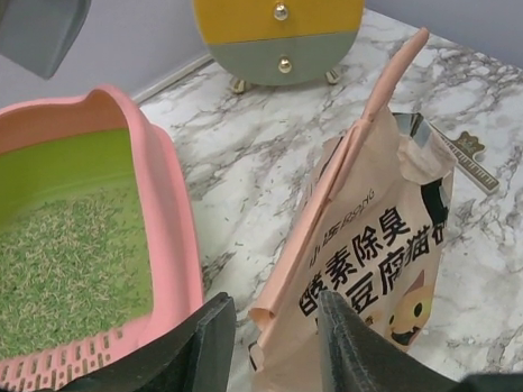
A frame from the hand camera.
**Question:** If the gripper swept sideways toward the beige pouch, which of its sides, left or right, would the gripper reach first, as seen from the camera?
**Answer:** Left

**Question:** Suppose I mirror this picture across its vertical axis. Would the beige pouch then appear on the right or left?
**Answer:** Left

